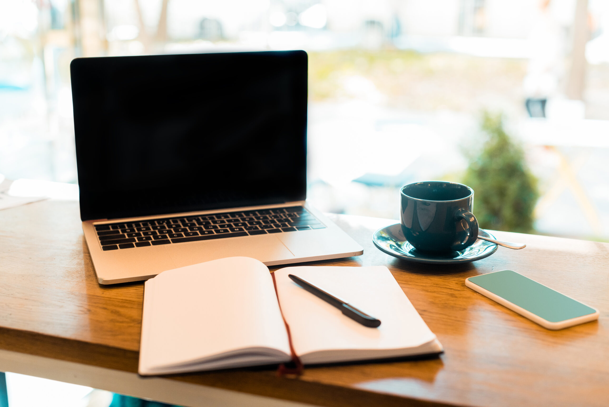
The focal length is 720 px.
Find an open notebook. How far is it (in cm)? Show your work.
Pixel: (256, 323)
Edge pixels: (144, 318), (419, 315)
Apparent span = √((419 - 144)² + (318 - 315)²) = 275 px
Actual span ≈ 23.6 cm
Depth = focal length · actual span / apparent span = 720 · 23.6 / 275 = 61.8 cm
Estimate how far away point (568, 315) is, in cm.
65.6
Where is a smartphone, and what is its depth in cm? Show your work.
Pixel: (532, 299)
Edge pixels: (466, 278), (597, 319)
Apparent span = √((597 - 466)² + (319 - 278)²) = 137 px
Actual span ≈ 13.0 cm
Depth = focal length · actual span / apparent span = 720 · 13.0 / 137 = 68.3 cm
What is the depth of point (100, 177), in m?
0.862
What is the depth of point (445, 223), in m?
0.739
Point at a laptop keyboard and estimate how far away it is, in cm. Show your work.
Pixel: (204, 226)
Edge pixels: (99, 238), (314, 217)
Apparent span = √((314 - 99)² + (238 - 217)²) = 216 px
Actual span ≈ 25.6 cm
Depth = focal length · actual span / apparent span = 720 · 25.6 / 216 = 85.3 cm
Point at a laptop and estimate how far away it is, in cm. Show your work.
Pixel: (197, 163)
Edge pixels: (75, 133), (360, 245)
Apparent span = √((360 - 75)² + (245 - 133)²) = 306 px
Actual span ≈ 37.6 cm
Depth = focal length · actual span / apparent span = 720 · 37.6 / 306 = 88.5 cm
